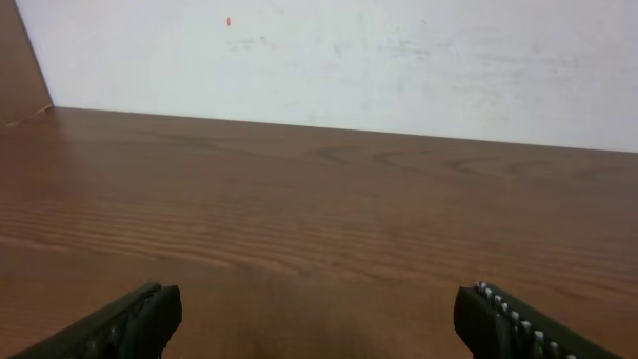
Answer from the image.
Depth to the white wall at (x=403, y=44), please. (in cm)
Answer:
Along the camera's viewing axis, the white wall at (x=403, y=44) is 52.2 centimetres out.
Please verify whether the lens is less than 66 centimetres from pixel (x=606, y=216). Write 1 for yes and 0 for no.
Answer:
1
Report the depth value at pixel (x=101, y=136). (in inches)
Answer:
In this image, the depth of pixel (x=101, y=136) is roughly 21.0 inches.
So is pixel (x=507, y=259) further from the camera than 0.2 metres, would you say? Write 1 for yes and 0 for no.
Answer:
1
